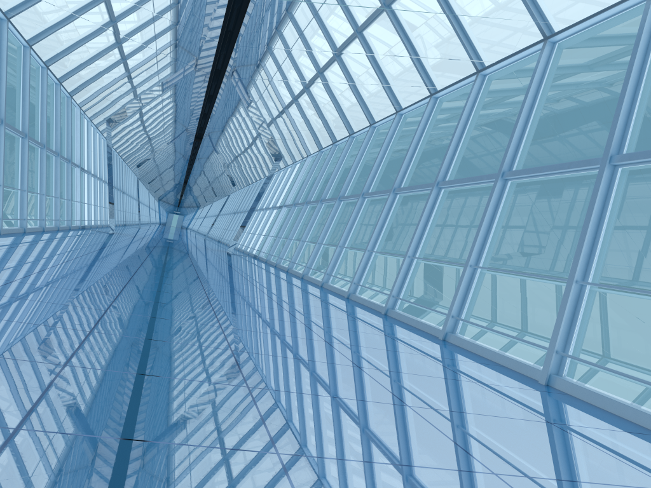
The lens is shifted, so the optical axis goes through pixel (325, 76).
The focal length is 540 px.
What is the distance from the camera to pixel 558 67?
152 feet

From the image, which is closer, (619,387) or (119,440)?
(119,440)

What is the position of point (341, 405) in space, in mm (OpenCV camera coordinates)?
(89, 1885, 3085)

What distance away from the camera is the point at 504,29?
790cm

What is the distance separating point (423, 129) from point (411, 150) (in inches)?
21.3

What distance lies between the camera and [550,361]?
16.2 ft

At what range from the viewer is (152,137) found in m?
21.6

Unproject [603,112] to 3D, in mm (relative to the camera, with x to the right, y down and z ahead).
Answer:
(23929, 3136, 46308)

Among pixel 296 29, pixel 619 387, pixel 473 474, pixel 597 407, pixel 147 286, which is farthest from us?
pixel 619 387

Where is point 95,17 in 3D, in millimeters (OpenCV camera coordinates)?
(-4075, -1042, 9518)

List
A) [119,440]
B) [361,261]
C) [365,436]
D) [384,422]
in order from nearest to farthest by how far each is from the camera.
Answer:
[119,440]
[365,436]
[384,422]
[361,261]

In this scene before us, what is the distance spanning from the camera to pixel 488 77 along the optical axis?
42.7m

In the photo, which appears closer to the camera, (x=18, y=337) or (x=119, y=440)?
(x=119, y=440)

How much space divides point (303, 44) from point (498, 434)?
238 inches

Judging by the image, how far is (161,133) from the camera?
19802mm

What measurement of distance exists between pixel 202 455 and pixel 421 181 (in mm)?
32398

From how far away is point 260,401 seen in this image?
2.89m

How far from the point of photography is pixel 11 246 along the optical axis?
8810 mm

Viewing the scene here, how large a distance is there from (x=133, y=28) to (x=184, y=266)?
5.09 meters

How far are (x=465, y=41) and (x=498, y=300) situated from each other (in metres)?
32.7

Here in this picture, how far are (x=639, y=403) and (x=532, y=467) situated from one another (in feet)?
161

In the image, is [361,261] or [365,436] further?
[361,261]

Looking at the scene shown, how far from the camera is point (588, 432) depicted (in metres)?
3.46
